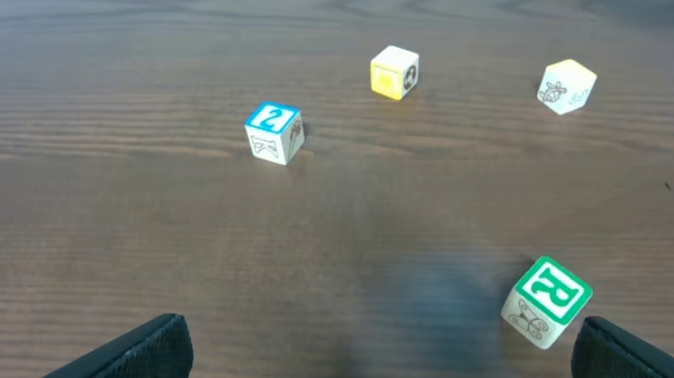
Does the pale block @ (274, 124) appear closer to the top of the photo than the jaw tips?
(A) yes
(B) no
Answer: A
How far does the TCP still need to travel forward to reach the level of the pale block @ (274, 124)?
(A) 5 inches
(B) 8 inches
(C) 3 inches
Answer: B
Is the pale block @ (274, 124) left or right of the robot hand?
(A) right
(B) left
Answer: B
